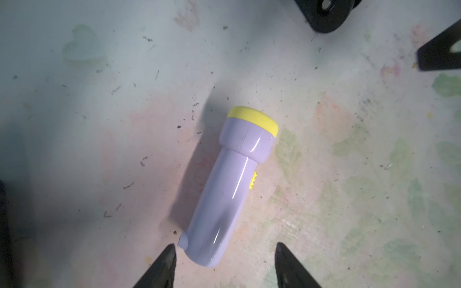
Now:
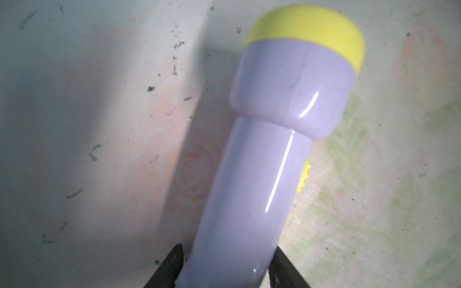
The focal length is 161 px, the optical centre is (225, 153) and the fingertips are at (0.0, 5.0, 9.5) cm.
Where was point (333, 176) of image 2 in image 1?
[283, 179]
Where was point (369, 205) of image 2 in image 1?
[306, 198]
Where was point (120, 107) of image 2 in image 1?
[161, 136]
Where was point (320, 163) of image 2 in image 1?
[275, 171]
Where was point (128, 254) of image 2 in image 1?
[157, 226]
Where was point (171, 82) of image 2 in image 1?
[190, 123]
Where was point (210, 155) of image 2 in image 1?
[211, 165]
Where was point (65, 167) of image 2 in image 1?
[125, 169]
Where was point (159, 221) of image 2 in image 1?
[178, 204]
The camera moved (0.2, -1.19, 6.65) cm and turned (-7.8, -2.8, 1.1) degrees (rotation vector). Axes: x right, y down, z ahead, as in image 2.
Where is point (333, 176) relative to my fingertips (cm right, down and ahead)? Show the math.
Same point in image 1: (283, 179)
Lens distortion: small
Without the rotation = (283, 179) rotated by (7.8, 2.8, -1.1) degrees = (292, 156)
Parallax in x = 292 − 333 = -41 px
Pixels from centre = 292 − 225 = 67 px
Depth = (focal length × move right − pixels from centre × move ahead) ÷ parallax = (161 × 0.2 − 67 × 6.65) ÷ (-41) = (32.2 − 445.55) ÷ (-41) = -413.35 ÷ (-41) = 10.1 cm
Right of the camera = (x − centre x) × depth ÷ focal length = (333 − 225) × 10.1 ÷ 161 = 6.8 cm
Down from the camera = (y − centre y) × depth ÷ focal length = (176 − 153) × 10.1 ÷ 161 = 1.4 cm
Offset = (right, down, depth) − fingertips = (6.8, 1.4, 10.1) − (0.0, 5.0, 9.5) = (6.8, -3.6, 0.6) cm
Would closing now pinch that exact spot? no
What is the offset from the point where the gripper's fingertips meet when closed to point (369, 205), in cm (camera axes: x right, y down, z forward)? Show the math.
Same point in image 1: (306, 198)
Lens distortion: small
Without the rotation = (306, 198) rotated by (7.8, 2.8, -1.1) degrees = (314, 174)
Parallax in x = 314 − 369 = -55 px
Pixels from centre = 314 − 225 = 89 px
Depth = (focal length × move right − pixels from centre × move ahead) ÷ parallax = (161 × 0.2 − 89 × 6.65) ÷ (-55) = (32.2 − 591.85) ÷ (-55) = -559.65 ÷ (-55) = 10.2 cm
Right of the camera ≈ 9.2 cm
Down from the camera ≈ 3.0 cm
Offset = (right, down, depth) − fingertips = (9.2, 3.0, 10.2) − (0.0, 5.0, 9.5) = (9.2, -2.0, 0.7) cm
Would closing now pinch that exact spot? no
